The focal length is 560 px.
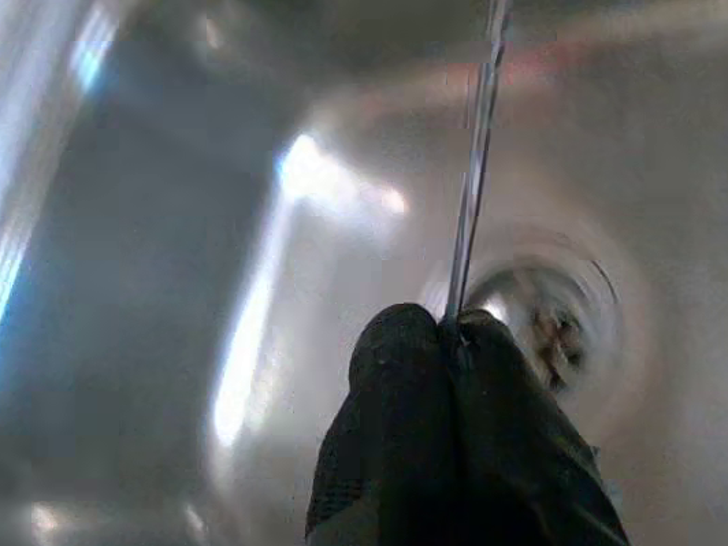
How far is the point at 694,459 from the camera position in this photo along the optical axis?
212 mm

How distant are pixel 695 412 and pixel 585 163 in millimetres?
124

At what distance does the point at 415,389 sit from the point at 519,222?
230 millimetres

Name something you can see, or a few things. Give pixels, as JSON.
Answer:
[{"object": "thin metal utensil", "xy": [479, 130]}]

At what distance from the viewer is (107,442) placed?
0.298 meters

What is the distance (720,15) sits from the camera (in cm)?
23.0

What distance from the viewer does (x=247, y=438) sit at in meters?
0.337

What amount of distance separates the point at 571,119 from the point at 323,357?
7.44 inches

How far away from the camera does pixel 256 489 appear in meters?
0.319

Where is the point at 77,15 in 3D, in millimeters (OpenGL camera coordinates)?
(-159, 143, -315)

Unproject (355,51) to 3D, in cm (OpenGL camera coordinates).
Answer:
(-0.5, 13.2, -33.1)

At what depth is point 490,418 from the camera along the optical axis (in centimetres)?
6.5

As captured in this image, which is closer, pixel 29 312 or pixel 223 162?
pixel 29 312

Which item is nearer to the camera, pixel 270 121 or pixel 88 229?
pixel 88 229

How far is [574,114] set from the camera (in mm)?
275

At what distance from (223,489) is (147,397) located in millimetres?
69

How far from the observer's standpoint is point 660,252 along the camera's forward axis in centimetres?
23.8
